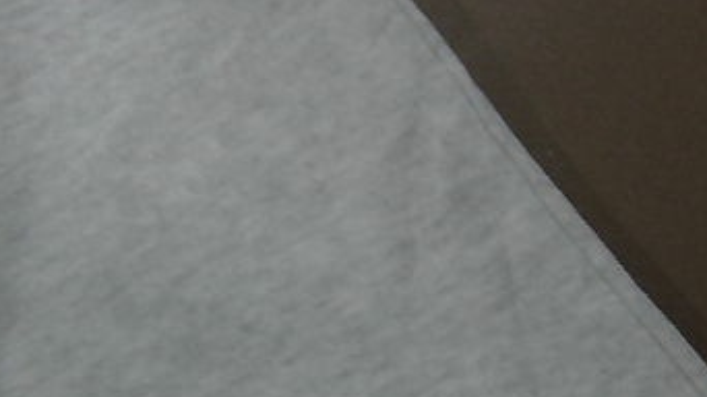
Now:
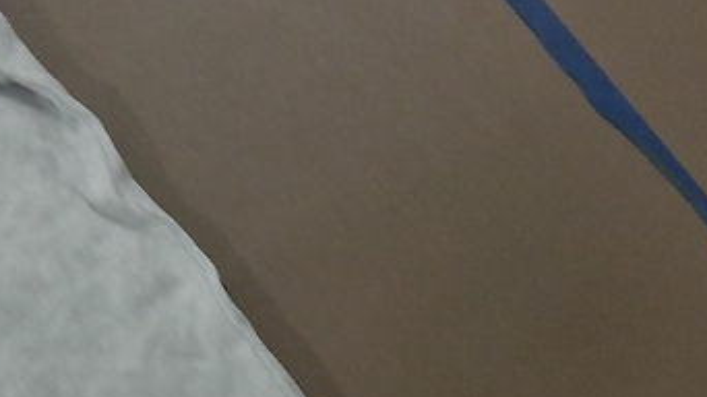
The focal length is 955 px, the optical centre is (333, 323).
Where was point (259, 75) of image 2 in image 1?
out of view
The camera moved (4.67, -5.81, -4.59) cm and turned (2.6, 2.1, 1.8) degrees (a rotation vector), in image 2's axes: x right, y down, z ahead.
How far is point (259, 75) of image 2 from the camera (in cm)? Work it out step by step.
In image 1: out of view, so can't triangulate
Estimated depth ≈ 32.9 cm
